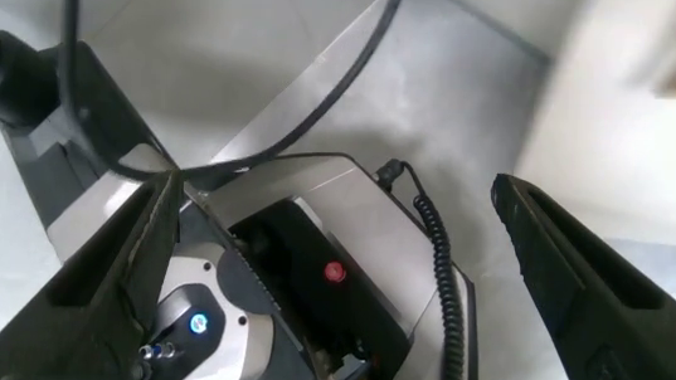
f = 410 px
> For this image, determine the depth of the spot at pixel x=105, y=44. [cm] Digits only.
58.4
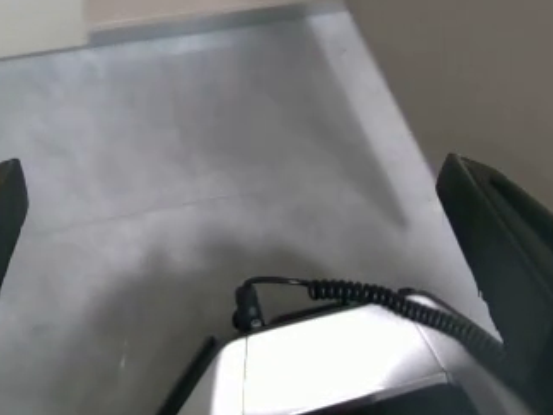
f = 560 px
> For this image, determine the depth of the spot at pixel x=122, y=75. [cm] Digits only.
77.7
